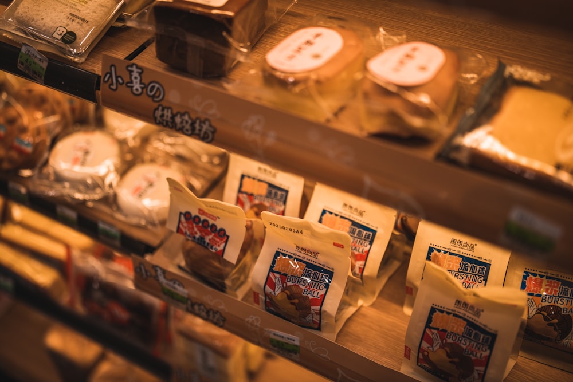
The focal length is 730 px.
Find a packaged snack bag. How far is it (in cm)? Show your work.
Position in the image: (302, 273)
Endpoints: (287, 217), (326, 337)
Size in the image = √((326 - 287)² + (337 - 217)²) = 126 px
Real size ≈ 12.8 cm
Depth = focal length × real size / size in the image = 730 × 12.8 / 126 = 74.2 cm
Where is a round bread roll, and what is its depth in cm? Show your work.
Position in the image: (85, 157)
Endpoints: (48, 162), (119, 152)
Size in the image = √((119 - 48)² + (162 - 152)²) = 72 px
Real size ≈ 9.2 cm
Depth = focal length × real size / size in the image = 730 × 9.2 / 72 = 93.3 cm
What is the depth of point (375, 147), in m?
0.582
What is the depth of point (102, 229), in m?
0.879
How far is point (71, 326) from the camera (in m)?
1.165
